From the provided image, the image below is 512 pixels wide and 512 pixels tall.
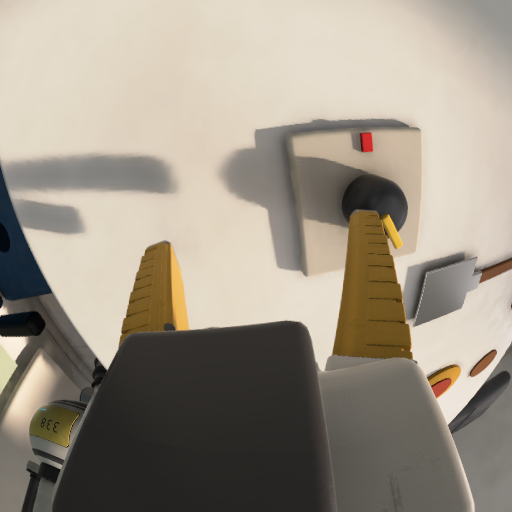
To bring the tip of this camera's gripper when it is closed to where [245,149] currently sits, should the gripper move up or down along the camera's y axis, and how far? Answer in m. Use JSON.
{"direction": "up", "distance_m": 0.075}

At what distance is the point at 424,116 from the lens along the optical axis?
172 millimetres

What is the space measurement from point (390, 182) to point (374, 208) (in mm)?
27

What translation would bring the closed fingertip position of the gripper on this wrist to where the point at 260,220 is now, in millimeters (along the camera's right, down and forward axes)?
(0, -21, 44)

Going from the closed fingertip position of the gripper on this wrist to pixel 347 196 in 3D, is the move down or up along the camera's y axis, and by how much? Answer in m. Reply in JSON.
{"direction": "up", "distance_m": 0.039}

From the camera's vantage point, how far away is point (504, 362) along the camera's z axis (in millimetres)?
1894

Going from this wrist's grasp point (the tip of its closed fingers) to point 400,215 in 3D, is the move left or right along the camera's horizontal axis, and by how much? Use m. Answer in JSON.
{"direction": "right", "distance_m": 0.108}

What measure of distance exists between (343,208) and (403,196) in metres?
0.052

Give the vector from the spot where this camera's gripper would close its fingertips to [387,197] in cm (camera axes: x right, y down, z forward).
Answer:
(9.3, -3.4, -0.6)

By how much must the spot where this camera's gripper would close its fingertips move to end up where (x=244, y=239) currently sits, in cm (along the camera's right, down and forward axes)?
(-1.4, -0.6, 5.2)

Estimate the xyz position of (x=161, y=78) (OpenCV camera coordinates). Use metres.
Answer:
(-0.074, -0.139, 0.151)

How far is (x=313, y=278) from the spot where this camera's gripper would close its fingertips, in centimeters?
9.9

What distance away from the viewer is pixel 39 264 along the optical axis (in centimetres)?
21.6

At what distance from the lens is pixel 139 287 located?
11.4 centimetres

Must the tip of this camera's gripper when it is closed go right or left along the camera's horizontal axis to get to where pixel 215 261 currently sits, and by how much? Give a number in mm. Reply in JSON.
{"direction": "left", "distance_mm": 41}

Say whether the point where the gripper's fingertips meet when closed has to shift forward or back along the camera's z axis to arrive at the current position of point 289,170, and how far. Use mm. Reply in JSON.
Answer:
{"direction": "forward", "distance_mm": 26}

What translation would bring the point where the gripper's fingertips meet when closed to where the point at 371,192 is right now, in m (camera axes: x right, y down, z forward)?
(0.081, -0.037, -0.004)

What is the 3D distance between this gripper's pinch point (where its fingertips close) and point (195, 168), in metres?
0.083

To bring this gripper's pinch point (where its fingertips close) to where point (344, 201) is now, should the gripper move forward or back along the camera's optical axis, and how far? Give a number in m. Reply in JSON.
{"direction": "forward", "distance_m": 0.023}

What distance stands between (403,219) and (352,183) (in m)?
0.051
